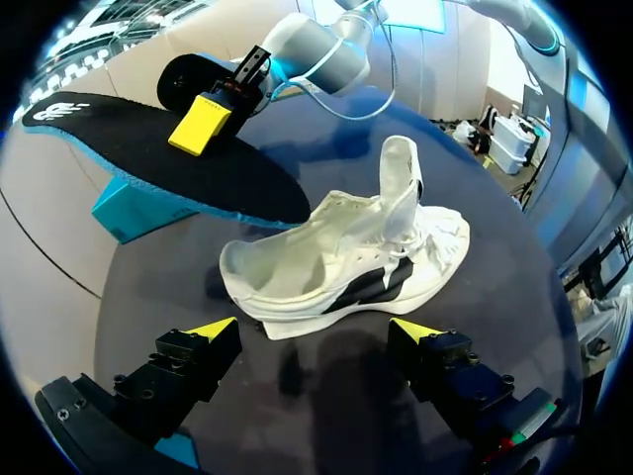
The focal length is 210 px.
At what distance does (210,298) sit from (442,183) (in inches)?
17.39

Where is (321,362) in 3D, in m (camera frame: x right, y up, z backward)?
(0.008, -0.132, -0.203)

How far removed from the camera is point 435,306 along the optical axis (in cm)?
21.5

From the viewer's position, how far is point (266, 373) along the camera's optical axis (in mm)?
202

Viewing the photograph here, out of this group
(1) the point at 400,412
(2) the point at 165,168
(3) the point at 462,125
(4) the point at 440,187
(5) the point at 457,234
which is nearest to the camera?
(2) the point at 165,168

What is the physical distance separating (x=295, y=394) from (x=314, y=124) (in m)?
0.622

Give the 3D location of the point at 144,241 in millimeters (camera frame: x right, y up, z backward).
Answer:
(-400, 2, -375)

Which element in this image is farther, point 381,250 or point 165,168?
point 381,250

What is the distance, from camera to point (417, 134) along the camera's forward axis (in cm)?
44.5

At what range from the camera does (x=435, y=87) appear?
1538mm

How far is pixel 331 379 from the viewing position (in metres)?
0.190

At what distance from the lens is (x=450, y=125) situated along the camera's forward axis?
6.246ft

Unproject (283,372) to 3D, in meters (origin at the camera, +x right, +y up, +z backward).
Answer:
(-0.035, -0.146, -0.201)

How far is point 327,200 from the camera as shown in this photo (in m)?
0.180

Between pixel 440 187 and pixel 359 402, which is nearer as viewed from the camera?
pixel 359 402

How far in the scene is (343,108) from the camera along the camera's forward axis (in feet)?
1.961

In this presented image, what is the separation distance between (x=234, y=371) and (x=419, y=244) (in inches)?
9.72

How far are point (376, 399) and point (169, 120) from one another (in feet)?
0.982

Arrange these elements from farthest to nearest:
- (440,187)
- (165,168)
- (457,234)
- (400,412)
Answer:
(440,187), (457,234), (400,412), (165,168)

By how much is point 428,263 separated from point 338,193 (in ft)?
0.385

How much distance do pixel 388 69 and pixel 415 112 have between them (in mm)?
1612

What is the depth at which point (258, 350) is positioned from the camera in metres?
0.220

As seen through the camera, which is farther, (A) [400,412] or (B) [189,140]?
(A) [400,412]
